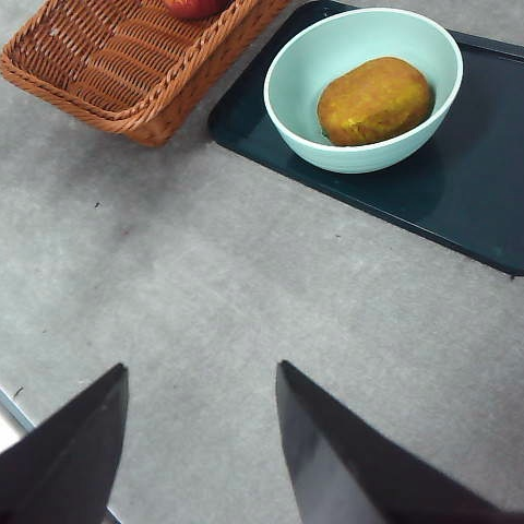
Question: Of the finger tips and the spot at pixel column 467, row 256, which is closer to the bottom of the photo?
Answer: The finger tips.

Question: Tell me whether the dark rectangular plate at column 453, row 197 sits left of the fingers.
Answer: No.

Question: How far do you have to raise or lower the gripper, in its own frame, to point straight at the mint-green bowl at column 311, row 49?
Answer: 8.5 cm up.

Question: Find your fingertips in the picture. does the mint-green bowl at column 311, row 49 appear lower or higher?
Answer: Higher.

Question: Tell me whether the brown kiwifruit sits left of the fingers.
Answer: No.

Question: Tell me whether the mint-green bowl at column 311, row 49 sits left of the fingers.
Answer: No.

